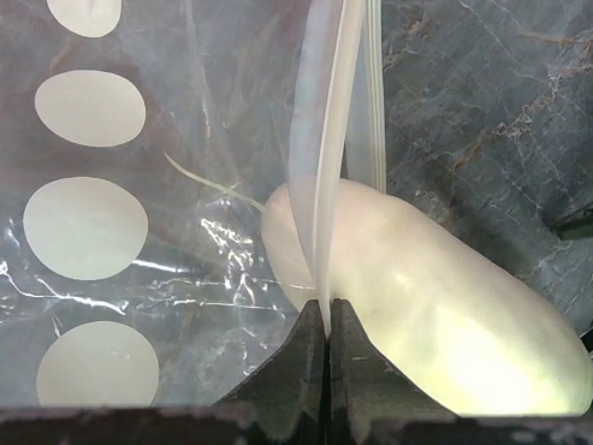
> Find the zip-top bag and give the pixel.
column 58, row 217
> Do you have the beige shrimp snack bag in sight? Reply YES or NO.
NO
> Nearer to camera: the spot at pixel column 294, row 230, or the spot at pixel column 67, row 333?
the spot at pixel column 294, row 230
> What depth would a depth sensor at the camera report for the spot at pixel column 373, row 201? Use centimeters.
~15.5 cm
